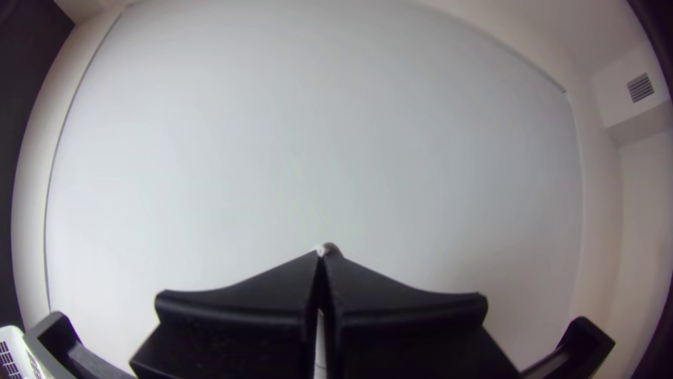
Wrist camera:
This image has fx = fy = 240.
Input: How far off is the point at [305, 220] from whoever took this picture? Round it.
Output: Its depth is about 42 centimetres.
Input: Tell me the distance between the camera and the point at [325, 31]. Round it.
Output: 48 centimetres from the camera.
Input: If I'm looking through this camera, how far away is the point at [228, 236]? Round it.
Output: Roughly 41 centimetres.
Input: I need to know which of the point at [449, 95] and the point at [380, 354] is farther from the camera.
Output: The point at [449, 95] lies farther out.
